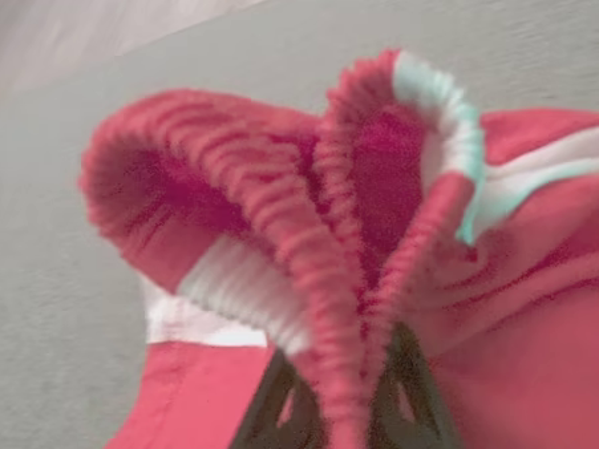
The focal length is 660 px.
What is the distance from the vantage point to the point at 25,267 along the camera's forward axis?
1.199ft

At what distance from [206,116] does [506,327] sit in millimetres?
59

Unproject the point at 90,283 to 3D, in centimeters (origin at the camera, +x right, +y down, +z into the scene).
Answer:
(-10.0, 2.9, 31.9)

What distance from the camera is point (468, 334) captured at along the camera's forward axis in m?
0.106

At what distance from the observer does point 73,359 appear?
29.6 cm

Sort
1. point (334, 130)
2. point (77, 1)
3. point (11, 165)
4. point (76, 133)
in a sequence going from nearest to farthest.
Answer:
1. point (334, 130)
2. point (76, 133)
3. point (11, 165)
4. point (77, 1)

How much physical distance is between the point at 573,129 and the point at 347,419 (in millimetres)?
74

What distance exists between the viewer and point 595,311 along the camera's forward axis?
10.6 centimetres

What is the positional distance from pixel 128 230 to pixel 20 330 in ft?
0.861

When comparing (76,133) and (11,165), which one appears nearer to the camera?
(76,133)

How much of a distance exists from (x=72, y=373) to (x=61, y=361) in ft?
0.040

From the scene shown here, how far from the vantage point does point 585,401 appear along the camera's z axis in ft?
0.321

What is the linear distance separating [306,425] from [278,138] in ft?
0.136

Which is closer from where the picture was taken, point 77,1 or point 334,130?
point 334,130

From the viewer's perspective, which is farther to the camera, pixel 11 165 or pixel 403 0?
pixel 11 165

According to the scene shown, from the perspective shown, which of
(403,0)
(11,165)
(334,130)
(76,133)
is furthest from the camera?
(11,165)

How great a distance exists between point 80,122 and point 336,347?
0.384 meters

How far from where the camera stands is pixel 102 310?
0.985 ft

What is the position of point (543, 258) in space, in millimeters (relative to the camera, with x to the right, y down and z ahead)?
(41, 6, 108)

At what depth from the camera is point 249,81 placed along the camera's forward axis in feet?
1.105

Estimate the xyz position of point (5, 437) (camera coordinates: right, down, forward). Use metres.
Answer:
(-0.134, 0.098, 0.298)

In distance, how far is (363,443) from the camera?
7.8 cm

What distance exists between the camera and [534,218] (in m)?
0.107
